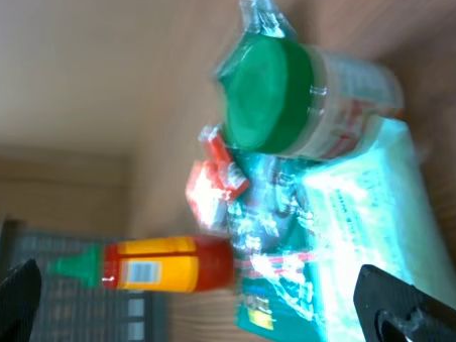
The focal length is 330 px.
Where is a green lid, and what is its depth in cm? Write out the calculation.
Location: (266, 88)
Edges: (259, 152), (273, 38)
Apparent size = √((273 - 259)² + (152 - 38)²) = 115 px
Physical size ≈ 6.1 cm
Depth = focal length × physical size / apparent size = 330 × 6.1 / 115 = 17.5 cm
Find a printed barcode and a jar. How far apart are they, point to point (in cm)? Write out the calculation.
Printed barcode: pixel (143, 272), depth ≈ 31.7 cm
Jar: pixel (307, 93), depth ≈ 16.3 cm
Difference across the image ≈ 17.8 cm
Depth difference = 31.7 - 16.3 = 15.4 cm
Total distance = √(difference across the image² + depth difference²) = √(17.8² + 15.4²) = 23.5 cm
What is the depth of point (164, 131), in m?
0.703
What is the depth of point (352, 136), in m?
0.175
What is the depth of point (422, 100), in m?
0.176
